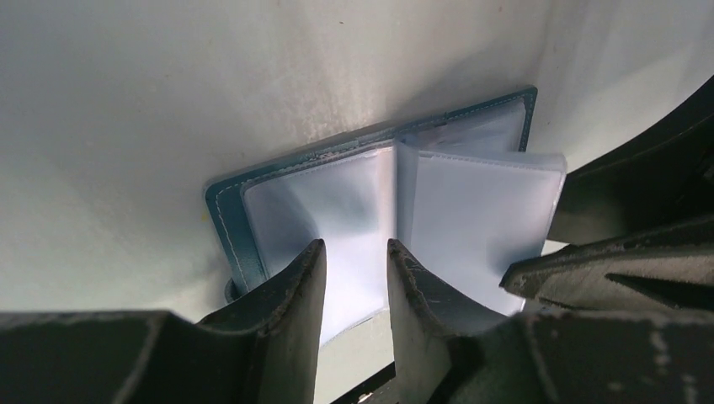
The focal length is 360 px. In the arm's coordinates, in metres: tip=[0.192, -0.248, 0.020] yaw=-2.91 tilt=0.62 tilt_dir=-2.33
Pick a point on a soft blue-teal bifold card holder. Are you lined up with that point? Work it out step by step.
Soft blue-teal bifold card holder: at (432, 183)
Going straight down, the gripper lands at: (342, 233)
Gap right in the picture ≈ 0.030 m
Gap up in the picture ≈ 0.025 m
Picture right, in the arm's axes = (cos(yaw), sin(yaw)) = (cos(-2.91), sin(-2.91)) = (-0.973, -0.230)
Picture up, in the arm's axes = (-sin(yaw), cos(yaw)) = (0.230, -0.973)
Move = gap right × picture right + gap up × picture up = 0.030 × (-0.973, -0.230) + 0.025 × (0.230, -0.973) = (-0.023, -0.031) m
Goal = tip + move = (0.192, -0.248) + (-0.023, -0.031) = (0.169, -0.279) m
Distance to move = √((-0.023)² + (-0.031)²) = 0.039 m
Lined up (within 0.02 m)? 0.039 ≥ 0.02, so no
